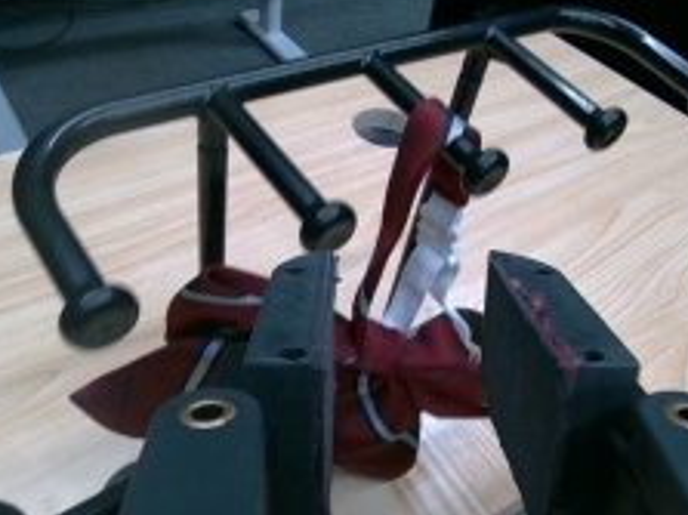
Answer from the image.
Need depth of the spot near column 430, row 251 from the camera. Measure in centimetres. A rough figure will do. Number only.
21

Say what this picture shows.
The picture shows a gripper's open jaws near a dark red bow tie hanging on a black rack.

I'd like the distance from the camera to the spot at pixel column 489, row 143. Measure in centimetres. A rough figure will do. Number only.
49

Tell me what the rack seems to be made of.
The rack seems to be made of metal with a glossy black finish.

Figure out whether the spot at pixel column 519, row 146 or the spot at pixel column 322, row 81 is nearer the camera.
spot at pixel column 322, row 81

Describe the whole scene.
A dark red bow tie with grey stripes hangs by its strap from a peg of a black rack, which stands on a table with a light wood-grain top. The dark jaws of a gripper reach in from the bottom of the view, one on either side of part of the bow. Behind the table there is a dark grey floor and part of a white furniture leg.

